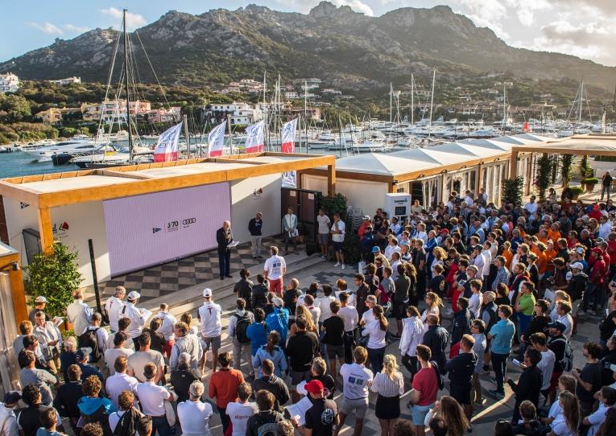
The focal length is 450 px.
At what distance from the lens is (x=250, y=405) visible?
14.8 feet

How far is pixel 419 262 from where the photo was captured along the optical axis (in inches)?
373

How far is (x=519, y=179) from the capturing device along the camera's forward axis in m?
18.8

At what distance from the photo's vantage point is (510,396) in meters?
6.58

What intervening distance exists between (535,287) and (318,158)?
713 centimetres

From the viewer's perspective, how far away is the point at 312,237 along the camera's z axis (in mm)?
13684

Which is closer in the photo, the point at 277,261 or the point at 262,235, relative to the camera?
the point at 277,261

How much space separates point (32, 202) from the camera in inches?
306

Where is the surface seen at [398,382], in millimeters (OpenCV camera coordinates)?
(1002, 1813, 4934)

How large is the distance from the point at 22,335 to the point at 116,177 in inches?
211

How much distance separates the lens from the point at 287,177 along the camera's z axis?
15897 mm

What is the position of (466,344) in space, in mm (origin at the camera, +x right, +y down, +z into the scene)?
(1842, 1472, 5199)

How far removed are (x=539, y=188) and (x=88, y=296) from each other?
66.2ft

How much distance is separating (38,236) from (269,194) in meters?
7.03

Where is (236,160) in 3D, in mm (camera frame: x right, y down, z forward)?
(-2247, -1806, 13995)

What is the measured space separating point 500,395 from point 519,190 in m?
14.3

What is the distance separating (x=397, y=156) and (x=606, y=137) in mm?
14986

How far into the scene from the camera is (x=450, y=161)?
17.2 m

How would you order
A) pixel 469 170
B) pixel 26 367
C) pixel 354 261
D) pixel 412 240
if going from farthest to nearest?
pixel 469 170 → pixel 354 261 → pixel 412 240 → pixel 26 367

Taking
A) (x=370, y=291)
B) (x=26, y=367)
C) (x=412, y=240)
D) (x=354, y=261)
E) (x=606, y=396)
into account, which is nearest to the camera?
(x=606, y=396)

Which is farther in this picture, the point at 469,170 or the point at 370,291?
the point at 469,170

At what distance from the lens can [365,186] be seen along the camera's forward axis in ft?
48.2

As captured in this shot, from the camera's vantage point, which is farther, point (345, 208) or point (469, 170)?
point (469, 170)
